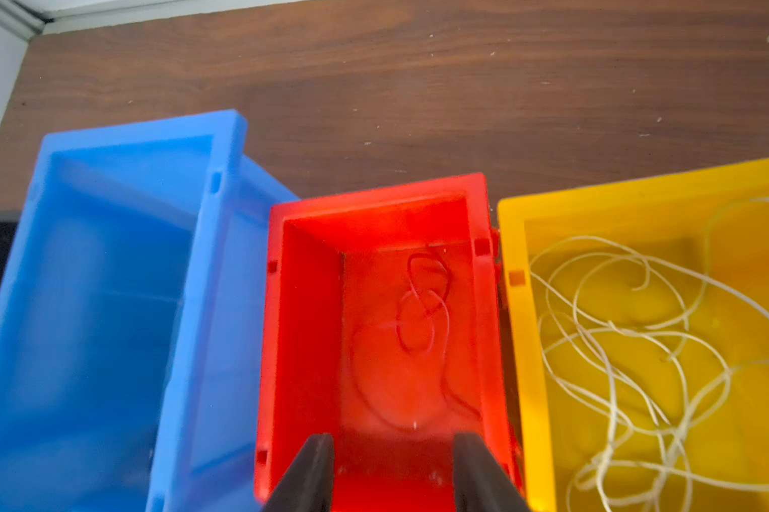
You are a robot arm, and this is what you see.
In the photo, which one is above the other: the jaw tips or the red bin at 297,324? The red bin at 297,324 appears above the jaw tips in the photo.
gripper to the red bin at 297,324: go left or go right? Pretty sure it's left.
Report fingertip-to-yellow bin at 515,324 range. I estimate 8.5 centimeters.
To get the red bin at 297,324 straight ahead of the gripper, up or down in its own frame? It's down in the gripper's frame.
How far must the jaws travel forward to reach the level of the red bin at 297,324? 9.8 centimeters from the fingertips.
